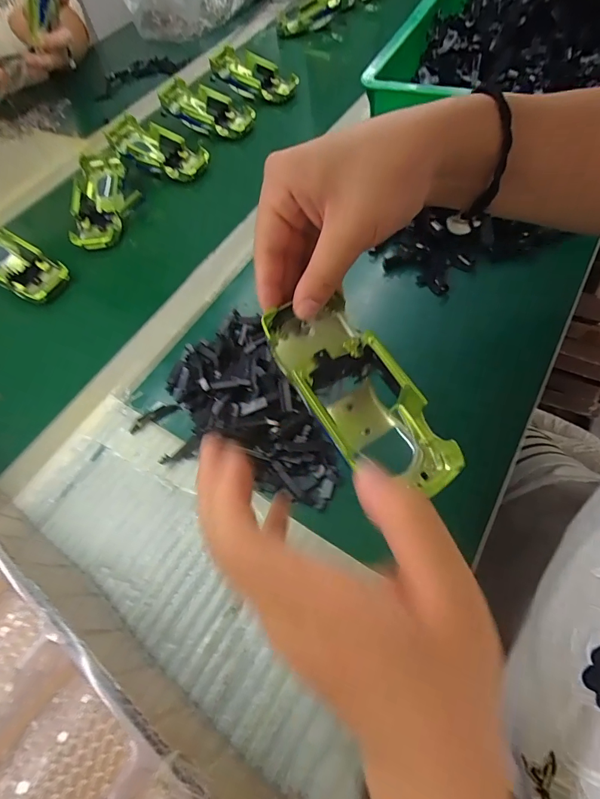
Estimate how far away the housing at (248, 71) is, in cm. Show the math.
Edge pixels: (211, 56), (293, 96)
Physical size ≈ 13.9 cm
Size in pixels = sqrt((293 - 211)^2 + (96 - 56)^2) = 91 px
Focal length ≈ 410 px
Depth = focal length * physical size / size in pixels = 410 * 13.9 / 91 = 62.6 cm
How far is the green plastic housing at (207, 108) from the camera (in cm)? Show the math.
Edge pixels: (159, 90), (252, 129)
Physical size ≈ 14.2 cm
Size in pixels = sqrt((252 - 159)^2 + (129 - 90)^2) = 101 px
Depth = focal length * physical size / size in pixels = 410 * 14.2 / 101 = 57.6 cm
